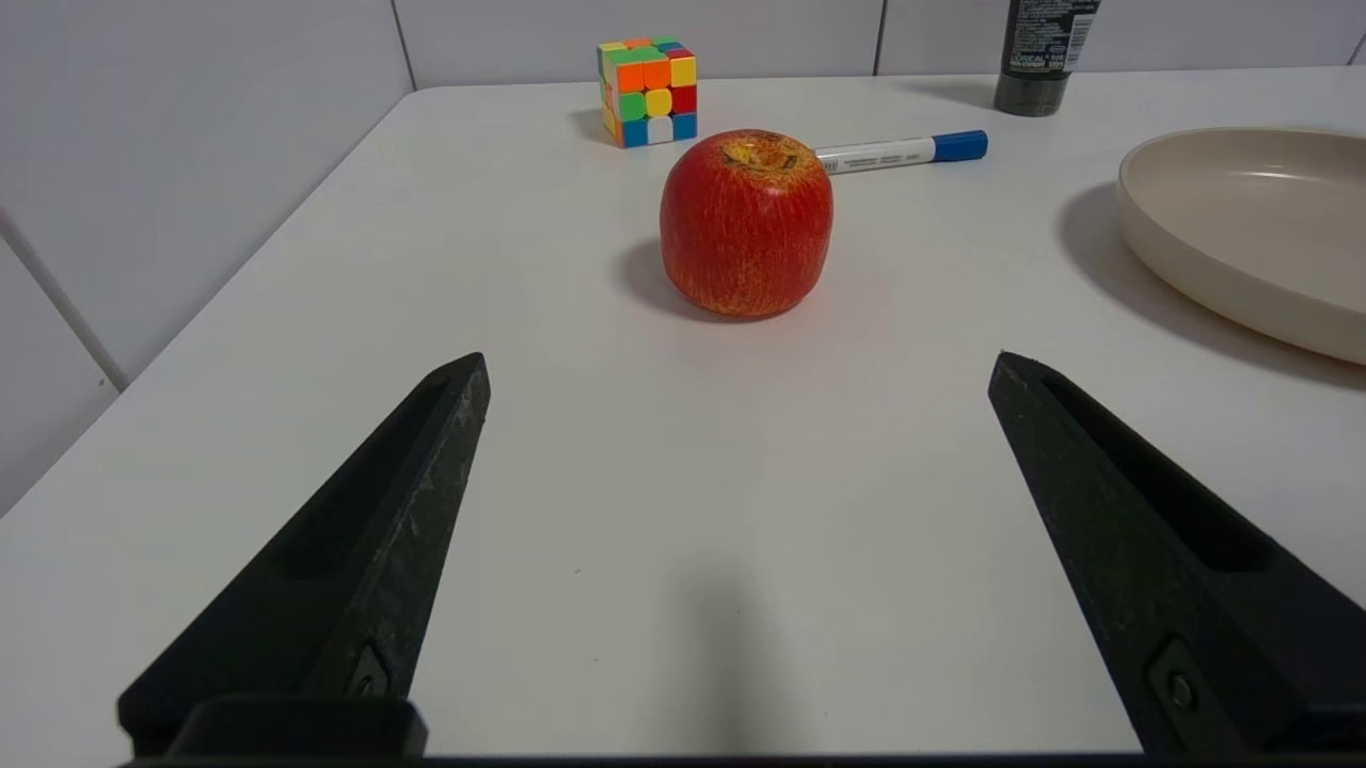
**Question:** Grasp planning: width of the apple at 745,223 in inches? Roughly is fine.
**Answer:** 3

